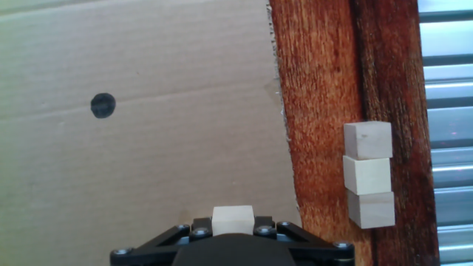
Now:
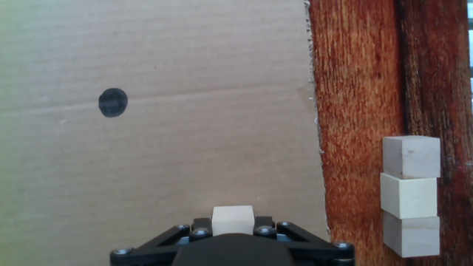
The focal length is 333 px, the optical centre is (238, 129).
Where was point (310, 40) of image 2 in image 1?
[274, 41]
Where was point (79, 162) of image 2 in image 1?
[77, 158]
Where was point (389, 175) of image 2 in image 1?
[349, 157]
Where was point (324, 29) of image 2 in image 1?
[287, 30]
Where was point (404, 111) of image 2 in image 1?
[362, 100]
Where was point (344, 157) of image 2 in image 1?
[309, 143]
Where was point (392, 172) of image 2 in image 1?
[350, 154]
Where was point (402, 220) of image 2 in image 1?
[359, 196]
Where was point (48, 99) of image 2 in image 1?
[47, 105]
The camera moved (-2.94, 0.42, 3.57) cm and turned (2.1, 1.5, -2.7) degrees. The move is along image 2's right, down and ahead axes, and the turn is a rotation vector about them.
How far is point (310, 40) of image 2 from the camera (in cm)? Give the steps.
Match in image 1: (274, 41)
Lens distortion: small
Corrected for the turn = (274, 41) rotated by (-2.1, -1.5, 2.7) degrees = (269, 56)
Disparity in x = 269 - 310 = -41 px
Pixels from centre = 269 - 238 = 31 px
Depth = (focal length * move right - pixels from centre * move ahead) / disparity = (333 * (-2.94) - 31 * 3.57) / (-41) = (-979.02 - 110.67) / (-41) = -1089.69 / (-41) = 26.6 cm
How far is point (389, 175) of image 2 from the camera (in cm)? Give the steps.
Match in image 1: (349, 157)
Lens distortion: small
Corrected for the turn = (349, 157) rotated by (-2.1, -1.5, 2.7) degrees = (338, 174)
Disparity in x = 338 - 389 = -51 px
Pixels from centre = 338 - 238 = 100 px
Depth = (focal length * move right - pixels from centre * move ahead) / disparity = (333 * (-2.94) - 100 * 3.57) / (-51) = (-979.02 - 357) / (-51) = -1336.02 / (-51) = 26.2 cm
